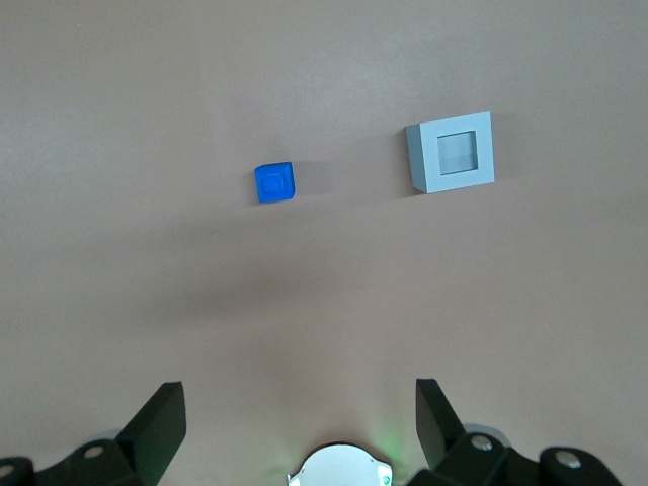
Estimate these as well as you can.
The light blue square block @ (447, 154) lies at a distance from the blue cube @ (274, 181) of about 0.228m.
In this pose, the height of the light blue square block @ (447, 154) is 0.078m.
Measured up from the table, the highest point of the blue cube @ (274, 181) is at 0.075m.
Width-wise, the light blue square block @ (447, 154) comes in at 0.108m.
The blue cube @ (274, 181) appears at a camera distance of 0.504m.
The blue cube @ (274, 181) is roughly 0.048m across.
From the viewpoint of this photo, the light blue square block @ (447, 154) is 0.512m away.
